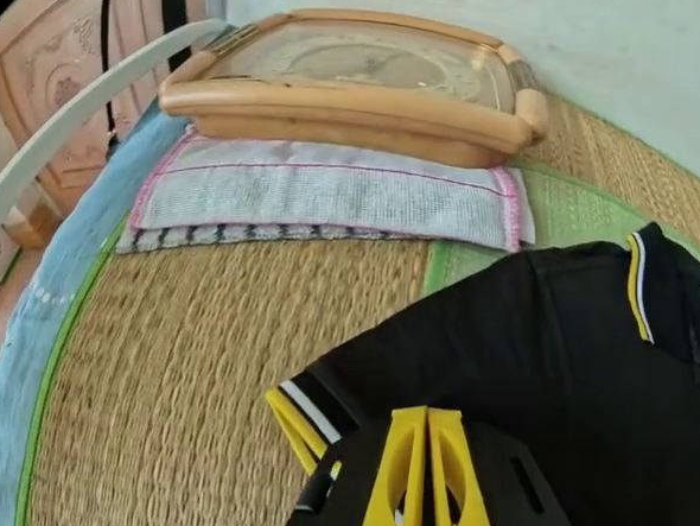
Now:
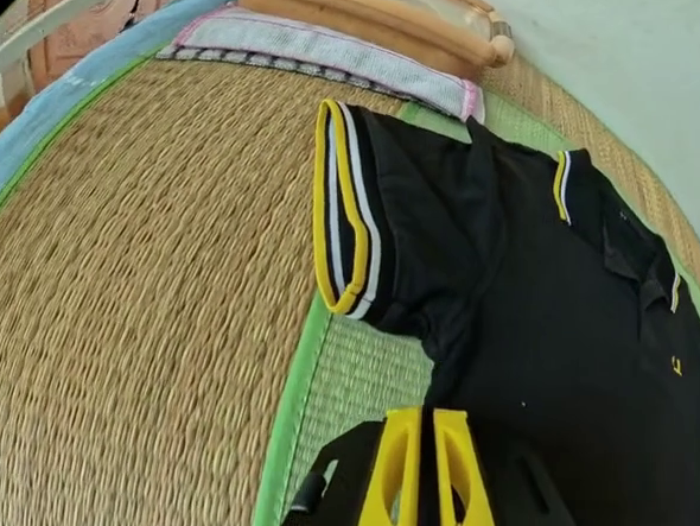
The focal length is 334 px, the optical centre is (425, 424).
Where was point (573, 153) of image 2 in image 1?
[644, 233]
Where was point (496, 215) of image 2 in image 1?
[567, 401]
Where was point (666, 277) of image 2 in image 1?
out of view
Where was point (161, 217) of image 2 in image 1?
out of view
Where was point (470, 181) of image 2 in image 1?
[531, 358]
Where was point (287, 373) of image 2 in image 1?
out of view
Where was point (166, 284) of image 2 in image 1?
out of view
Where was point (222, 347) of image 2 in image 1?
out of view
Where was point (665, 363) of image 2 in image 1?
out of view
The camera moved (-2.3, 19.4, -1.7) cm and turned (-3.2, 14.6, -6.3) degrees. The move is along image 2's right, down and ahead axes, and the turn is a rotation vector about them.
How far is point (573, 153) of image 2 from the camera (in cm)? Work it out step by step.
Same point in image 1: (644, 233)
Lens distortion: too large to triangulate
Estimated depth ≈ 38.2 cm
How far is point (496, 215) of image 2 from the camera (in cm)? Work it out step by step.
Same point in image 1: (567, 401)
Lens distortion: too large to triangulate
Estimated depth ≈ 30.7 cm
